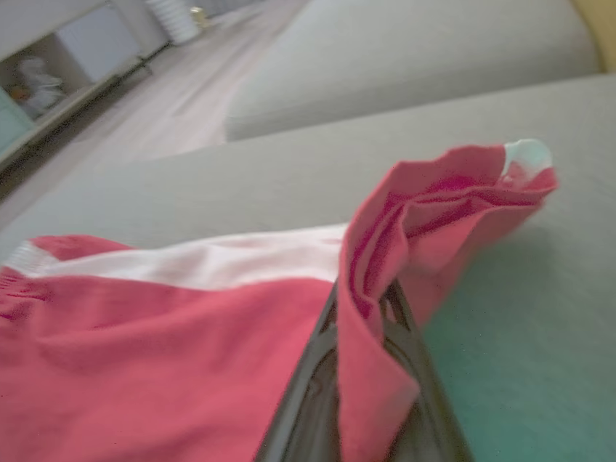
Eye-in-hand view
Depth comparison of pixel (49, 439) and pixel (162, 108): the farther is pixel (162, 108).
Depth comparison of pixel (210, 217) and pixel (215, 299): the farther is pixel (210, 217).
Depth comparison of pixel (302, 290) and pixel (84, 22): the farther is pixel (84, 22).
The camera sees pixel (353, 91) at a depth of 0.499 m.
A string stretched from pixel (49, 439) to pixel (210, 217) would measure 0.178 m.
